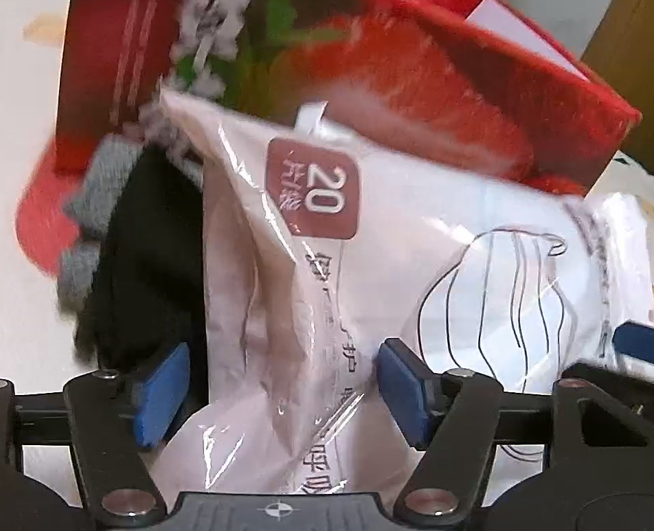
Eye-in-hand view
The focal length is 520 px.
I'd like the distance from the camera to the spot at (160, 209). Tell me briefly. Approximately 5.6 inches.
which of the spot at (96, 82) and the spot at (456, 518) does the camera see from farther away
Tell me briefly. Farther: the spot at (96, 82)
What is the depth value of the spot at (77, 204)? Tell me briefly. About 7.0 inches from the camera.
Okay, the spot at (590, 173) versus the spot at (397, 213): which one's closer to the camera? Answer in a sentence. That would be the spot at (397, 213).
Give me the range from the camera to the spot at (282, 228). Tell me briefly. Around 4.8 inches.
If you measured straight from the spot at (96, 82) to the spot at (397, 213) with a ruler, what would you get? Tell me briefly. About 5.6 inches apart.
